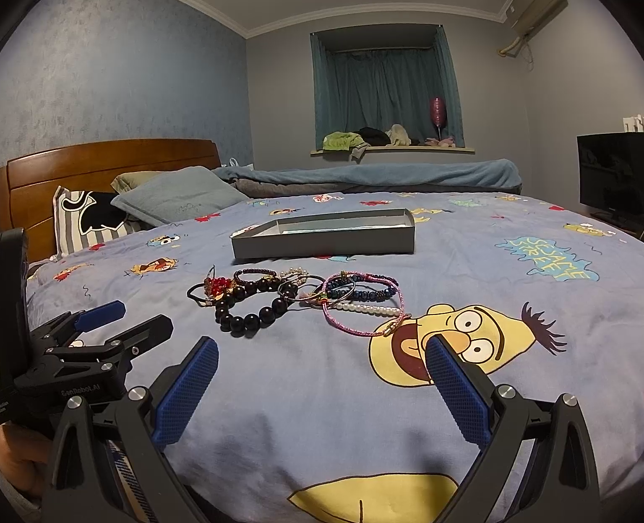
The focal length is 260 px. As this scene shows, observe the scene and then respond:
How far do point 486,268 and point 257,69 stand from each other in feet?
10.068

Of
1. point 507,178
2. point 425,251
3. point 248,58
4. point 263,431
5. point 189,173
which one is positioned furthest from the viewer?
point 248,58

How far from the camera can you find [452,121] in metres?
2.026

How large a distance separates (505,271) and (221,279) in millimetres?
341

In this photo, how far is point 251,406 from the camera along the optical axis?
0.138 metres

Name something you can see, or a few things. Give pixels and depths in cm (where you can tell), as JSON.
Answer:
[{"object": "red-bead hair tie", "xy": [211, 288]}, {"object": "shallow grey box", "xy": [324, 240], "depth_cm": 36.9}, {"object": "black bead bracelet", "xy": [249, 305]}, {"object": "wooden headboard", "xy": [108, 164], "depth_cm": 96.5}, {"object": "pink cord bracelet", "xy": [351, 331]}]

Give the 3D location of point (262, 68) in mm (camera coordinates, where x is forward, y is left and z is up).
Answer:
(2232, 657, 2150)

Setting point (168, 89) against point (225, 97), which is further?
point (225, 97)

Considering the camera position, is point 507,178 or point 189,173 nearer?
point 507,178

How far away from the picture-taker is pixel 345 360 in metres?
0.171

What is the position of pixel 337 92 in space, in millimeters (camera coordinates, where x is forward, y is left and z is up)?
(2587, -188, 2005)

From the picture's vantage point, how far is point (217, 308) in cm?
25.0

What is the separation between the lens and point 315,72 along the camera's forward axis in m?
2.146

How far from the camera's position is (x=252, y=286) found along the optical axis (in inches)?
11.02

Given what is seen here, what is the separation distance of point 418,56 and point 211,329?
11.553ft

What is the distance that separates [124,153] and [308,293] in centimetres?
152.9

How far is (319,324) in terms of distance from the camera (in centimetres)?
20.7

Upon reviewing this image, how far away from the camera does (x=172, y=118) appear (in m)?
1.456
